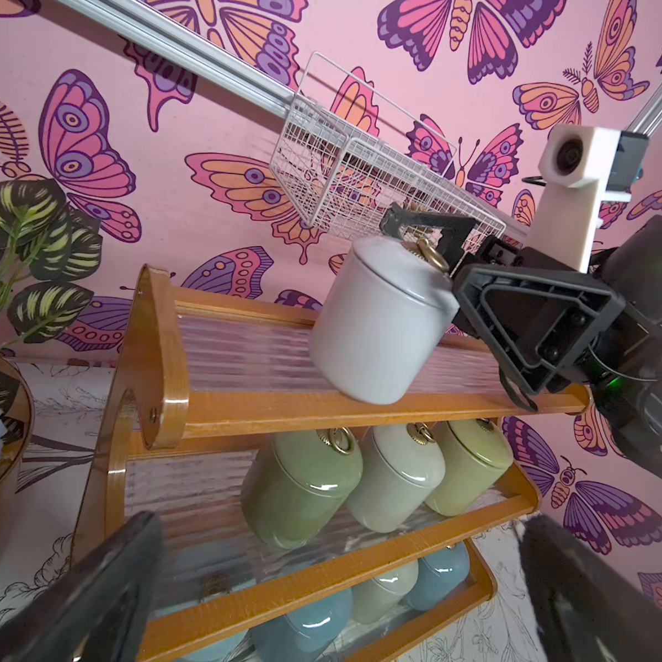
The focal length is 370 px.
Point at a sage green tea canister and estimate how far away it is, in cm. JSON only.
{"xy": [305, 472], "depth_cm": 25.2}
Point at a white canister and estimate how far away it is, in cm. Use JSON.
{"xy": [389, 309], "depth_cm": 20.1}
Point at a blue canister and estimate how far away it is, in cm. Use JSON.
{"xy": [445, 566], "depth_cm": 41.8}
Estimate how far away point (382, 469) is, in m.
0.30
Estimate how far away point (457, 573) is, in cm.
42.5
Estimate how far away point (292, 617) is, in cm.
30.9
